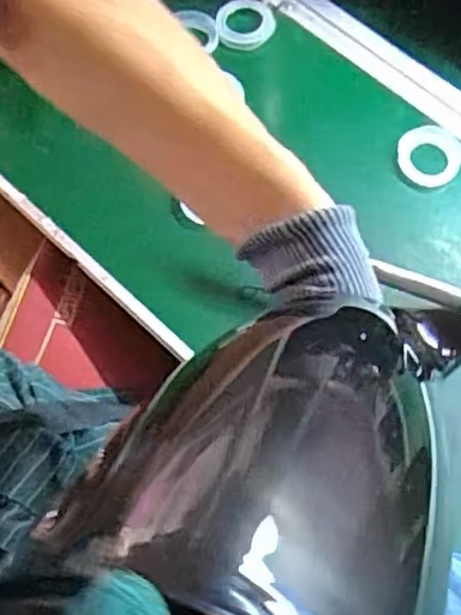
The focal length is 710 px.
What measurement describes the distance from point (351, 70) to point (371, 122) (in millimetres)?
72

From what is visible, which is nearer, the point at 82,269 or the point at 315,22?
the point at 82,269

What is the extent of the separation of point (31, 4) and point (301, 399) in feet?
0.708

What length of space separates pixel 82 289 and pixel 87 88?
0.313 meters

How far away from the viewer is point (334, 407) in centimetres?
32.9

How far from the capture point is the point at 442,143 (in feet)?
2.180

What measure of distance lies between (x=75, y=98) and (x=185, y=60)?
0.065 m

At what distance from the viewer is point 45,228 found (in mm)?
655

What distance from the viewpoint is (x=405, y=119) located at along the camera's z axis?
0.672 metres

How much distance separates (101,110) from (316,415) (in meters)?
0.181

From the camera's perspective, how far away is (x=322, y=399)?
32.5 centimetres

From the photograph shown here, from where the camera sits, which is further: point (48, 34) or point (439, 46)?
point (439, 46)

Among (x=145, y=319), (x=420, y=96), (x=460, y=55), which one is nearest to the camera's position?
(x=145, y=319)

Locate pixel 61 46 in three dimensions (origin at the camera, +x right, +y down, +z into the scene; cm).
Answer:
(-7.8, -12.1, 34.6)

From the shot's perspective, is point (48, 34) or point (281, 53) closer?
point (48, 34)

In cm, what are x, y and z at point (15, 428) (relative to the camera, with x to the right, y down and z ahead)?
(-13.6, 7.7, 45.1)

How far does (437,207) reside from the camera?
0.642 m

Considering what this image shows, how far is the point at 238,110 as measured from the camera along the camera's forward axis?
33.2 cm

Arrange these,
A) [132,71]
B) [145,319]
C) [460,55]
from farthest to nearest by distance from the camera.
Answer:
[460,55]
[145,319]
[132,71]

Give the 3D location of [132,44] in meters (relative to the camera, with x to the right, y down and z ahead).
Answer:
(-0.044, -0.119, 0.336)

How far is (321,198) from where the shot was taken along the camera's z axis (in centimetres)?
32.6

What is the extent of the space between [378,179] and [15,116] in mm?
355

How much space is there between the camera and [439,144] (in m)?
0.665
